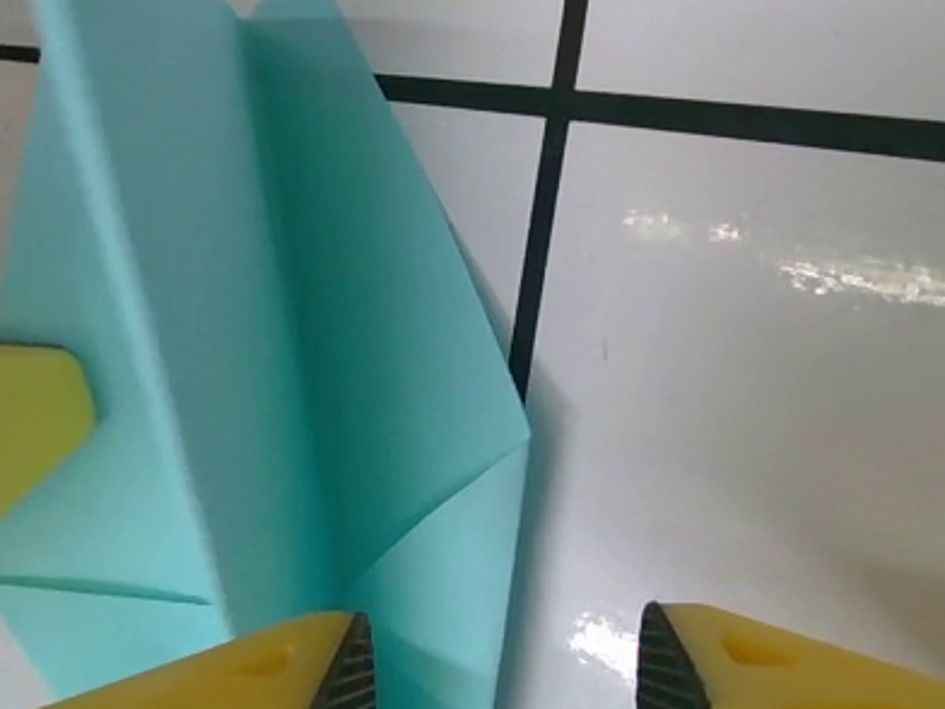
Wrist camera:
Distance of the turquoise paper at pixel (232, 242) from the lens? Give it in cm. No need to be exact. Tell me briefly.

Approximately 15cm.

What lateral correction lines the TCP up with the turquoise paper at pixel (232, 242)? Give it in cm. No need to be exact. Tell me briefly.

Approximately 4cm to the left.

